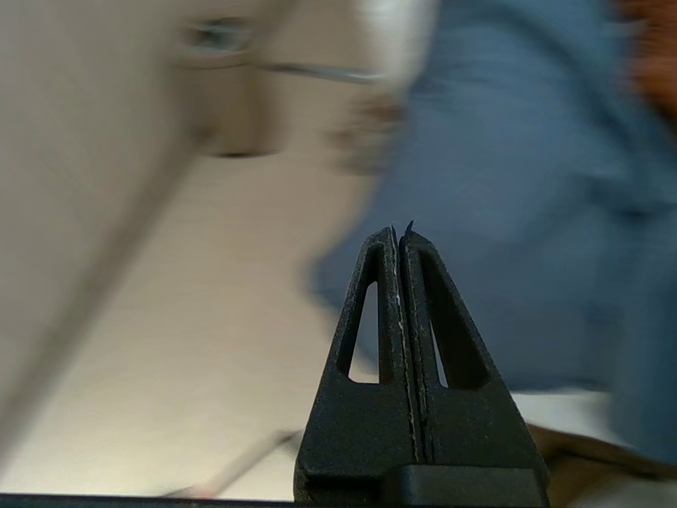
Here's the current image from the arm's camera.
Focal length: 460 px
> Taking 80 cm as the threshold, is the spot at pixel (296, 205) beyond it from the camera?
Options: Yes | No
Yes
